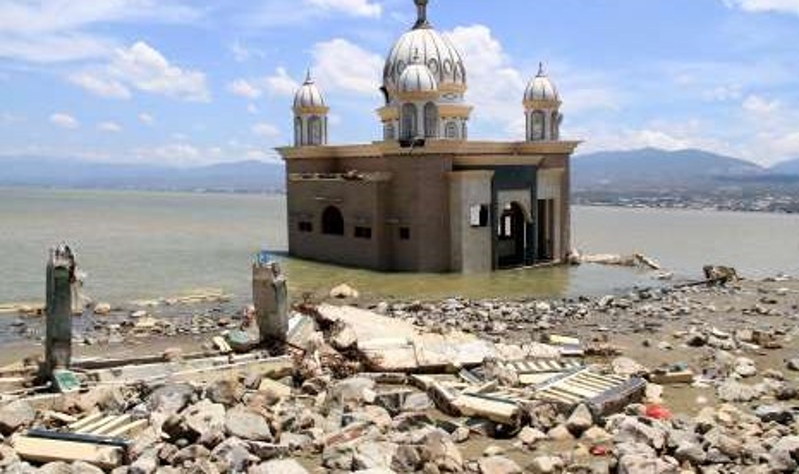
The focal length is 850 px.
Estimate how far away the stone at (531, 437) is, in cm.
1160.2
